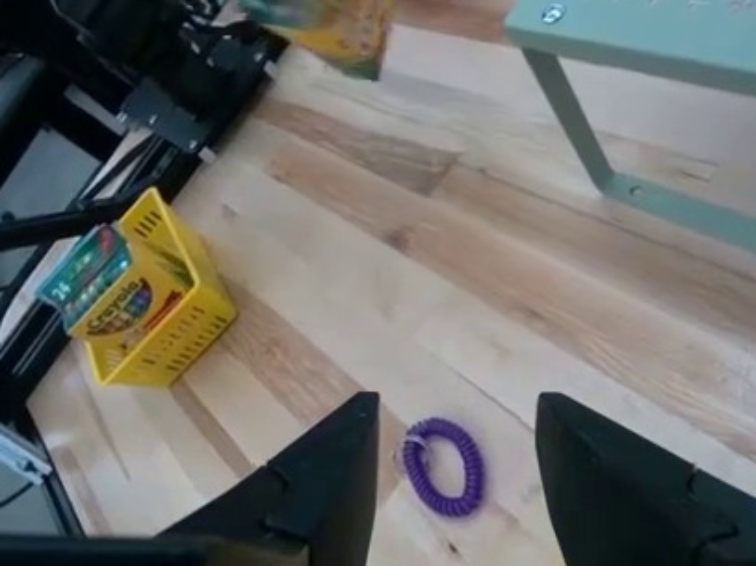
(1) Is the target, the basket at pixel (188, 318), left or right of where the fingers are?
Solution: left
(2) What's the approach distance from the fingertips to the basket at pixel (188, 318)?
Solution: 32 centimeters
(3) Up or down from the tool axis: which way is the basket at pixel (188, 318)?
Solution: down
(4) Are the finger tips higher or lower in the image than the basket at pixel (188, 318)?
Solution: lower
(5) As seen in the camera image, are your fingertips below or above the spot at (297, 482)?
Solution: above
